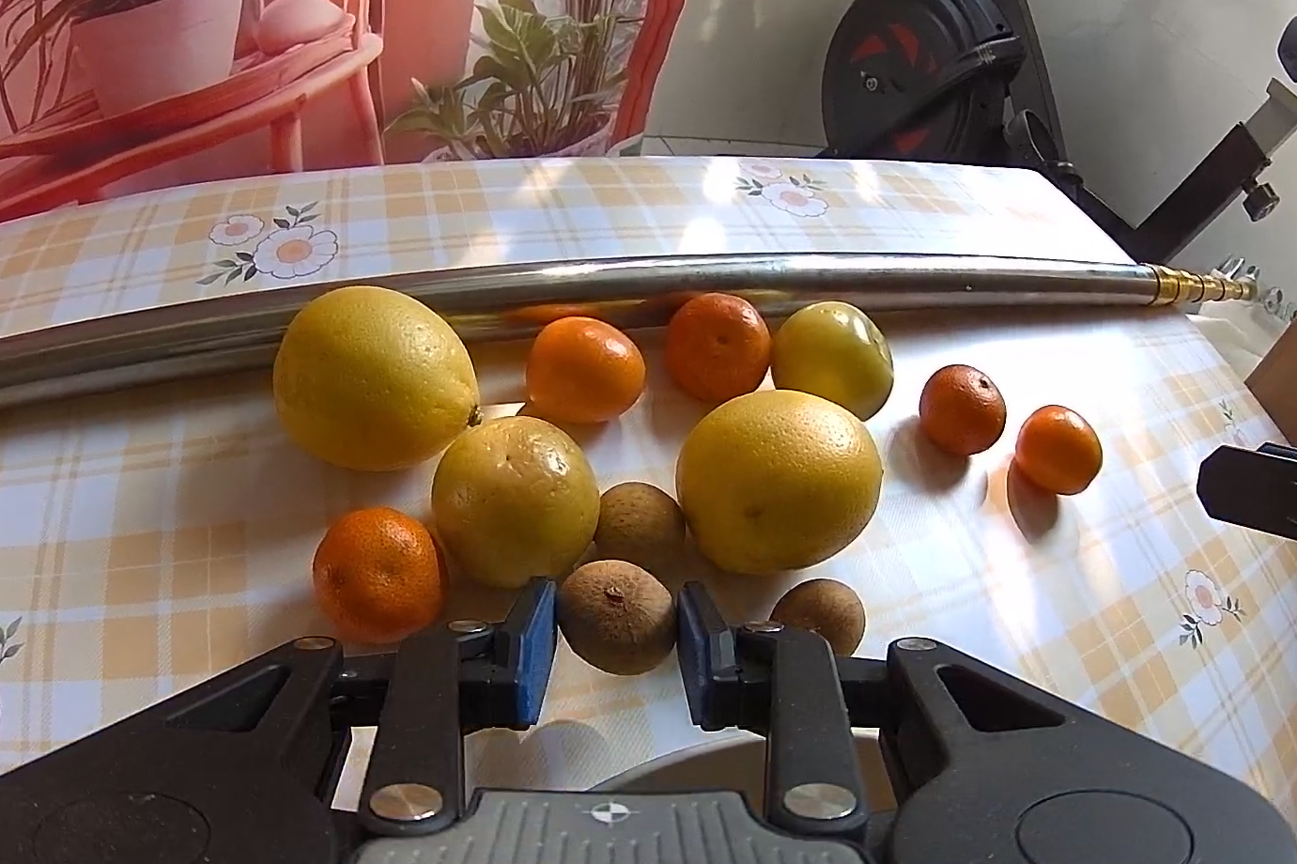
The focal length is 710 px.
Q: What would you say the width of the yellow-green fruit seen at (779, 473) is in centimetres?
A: 5.8 centimeters.
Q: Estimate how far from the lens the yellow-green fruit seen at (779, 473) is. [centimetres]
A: 18.2 centimeters.
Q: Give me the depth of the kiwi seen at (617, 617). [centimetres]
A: 14.1 centimeters.
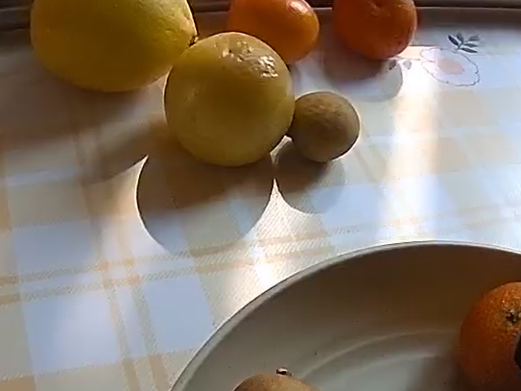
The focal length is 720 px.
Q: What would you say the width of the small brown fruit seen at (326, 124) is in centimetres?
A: 2.6 centimeters.
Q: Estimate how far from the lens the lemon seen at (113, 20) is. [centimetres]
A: 24.3 centimeters.
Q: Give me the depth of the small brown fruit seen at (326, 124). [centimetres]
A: 25.8 centimeters.
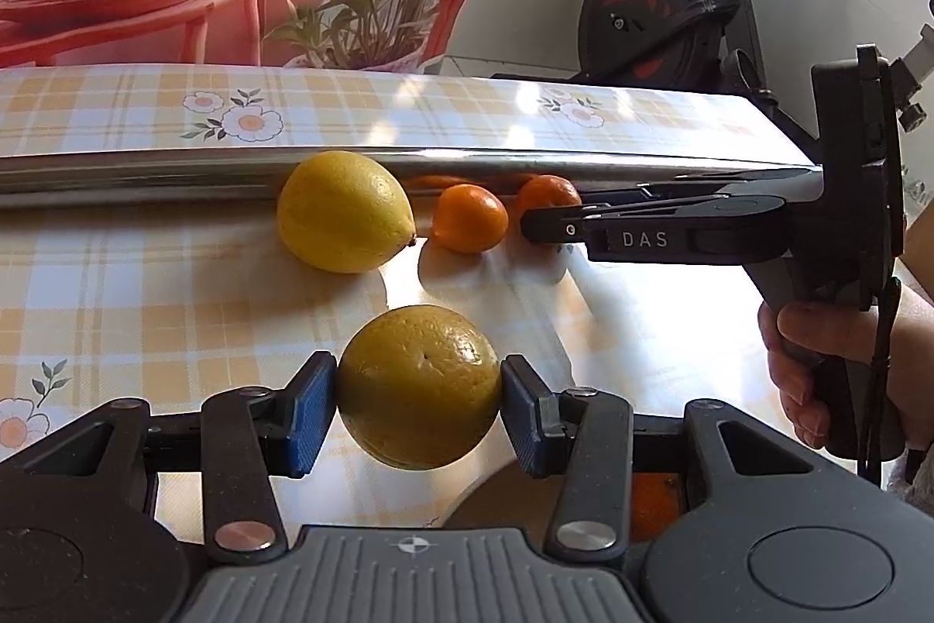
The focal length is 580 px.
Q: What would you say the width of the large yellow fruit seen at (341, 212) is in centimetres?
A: 5.7 centimeters.
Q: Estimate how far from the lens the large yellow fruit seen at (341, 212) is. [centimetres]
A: 24.5 centimeters.
